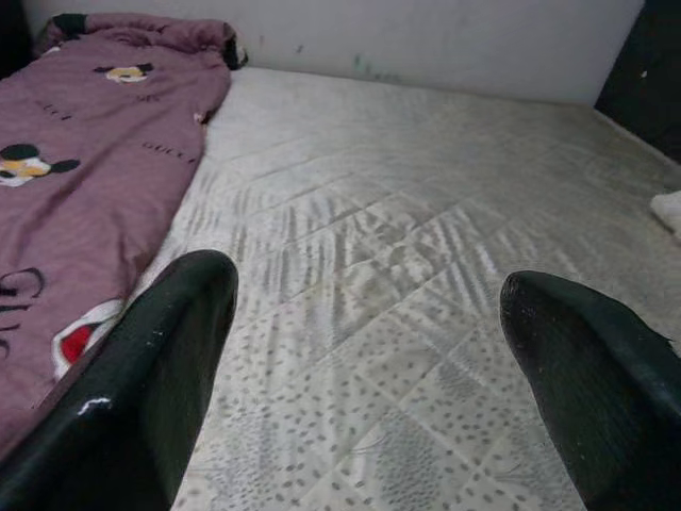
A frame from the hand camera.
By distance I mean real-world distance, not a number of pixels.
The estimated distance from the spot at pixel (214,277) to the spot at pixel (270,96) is 113.5 cm.
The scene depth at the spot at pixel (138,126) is 83.4 cm.
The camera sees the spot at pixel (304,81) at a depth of 126.2 cm.
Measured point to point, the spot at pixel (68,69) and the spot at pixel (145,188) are 57.2 cm apart.
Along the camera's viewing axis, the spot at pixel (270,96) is 113.1 cm out.
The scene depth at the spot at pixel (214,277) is 8.9 cm.
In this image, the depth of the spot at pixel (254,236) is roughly 64.7 cm.
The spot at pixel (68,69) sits 100.0 cm from the camera.
